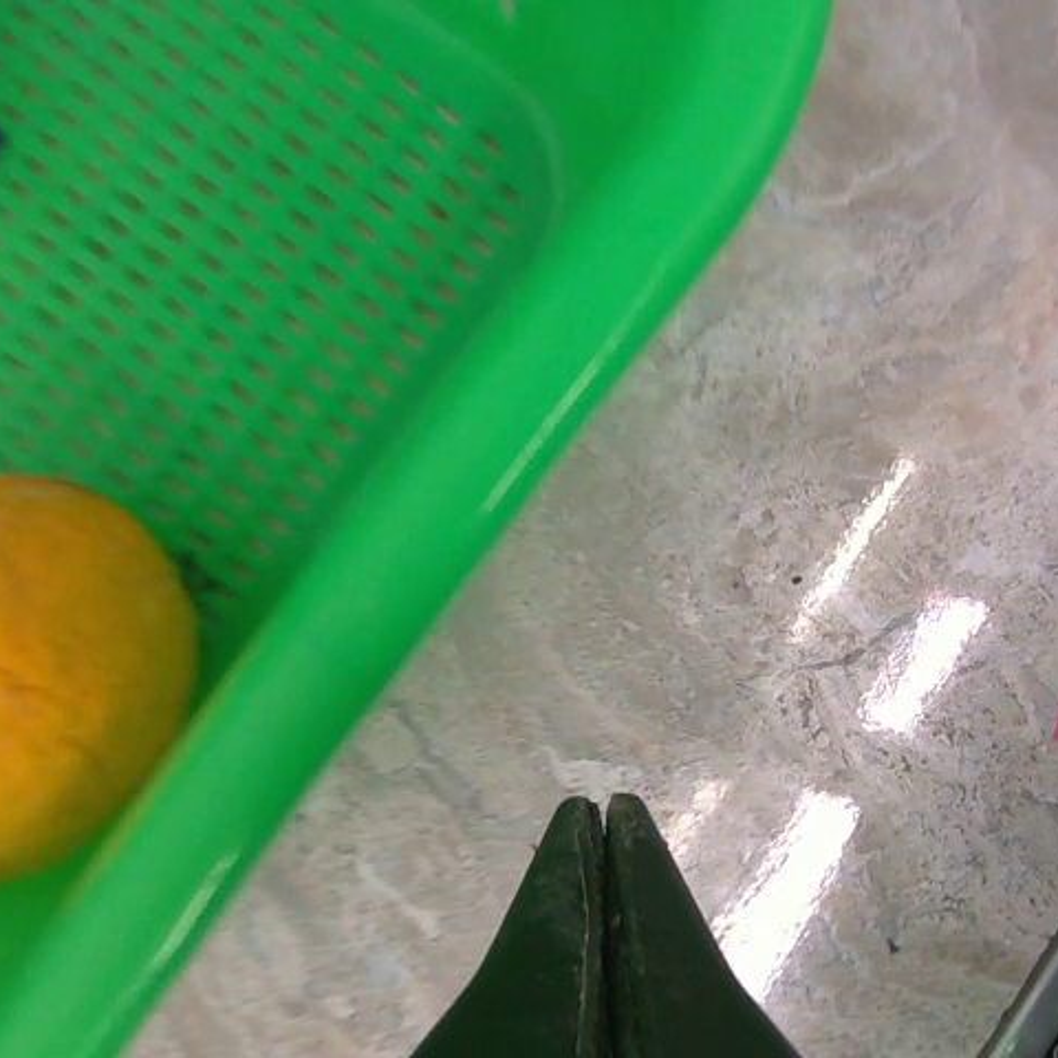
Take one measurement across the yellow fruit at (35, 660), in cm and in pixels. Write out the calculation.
Physical span ≈ 7.0 cm
Opposite edges: (35, 479), (35, 867)
Apparent span = 867 − 479 = 388 px
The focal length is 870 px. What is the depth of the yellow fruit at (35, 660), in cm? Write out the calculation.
Depth = focal length × physical span ÷ apparent span = 870 × 7.0 ÷ 388 = 15.7 cm
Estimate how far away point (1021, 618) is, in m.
0.195
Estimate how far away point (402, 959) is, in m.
0.203
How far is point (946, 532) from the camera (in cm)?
19.6
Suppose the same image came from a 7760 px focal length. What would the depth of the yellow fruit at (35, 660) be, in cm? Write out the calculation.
Depth = focal length × physical span ÷ apparent span = 7760 × 7.0 ÷ 388 = 140.0 cm
